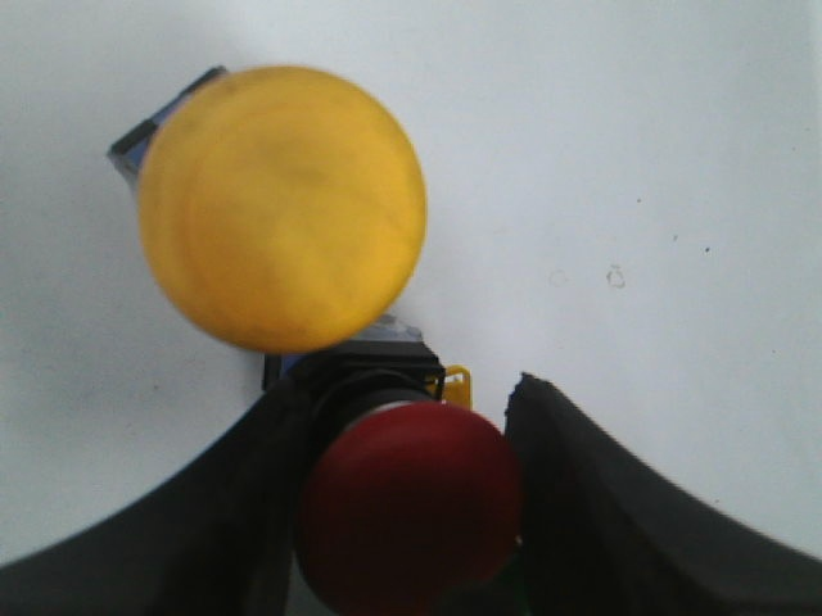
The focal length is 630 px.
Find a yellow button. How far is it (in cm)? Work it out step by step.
Position in the image: (284, 189)
Opposite edges: (282, 67), (282, 352)
Span in the image = 352 - 67 = 285 px
Real span ≈ 3.7 cm
Depth = focal length × real span / span in the image = 630 × 3.7 / 285 = 8.2 cm
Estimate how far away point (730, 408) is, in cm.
24.8
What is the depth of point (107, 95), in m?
0.135
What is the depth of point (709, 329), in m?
0.232
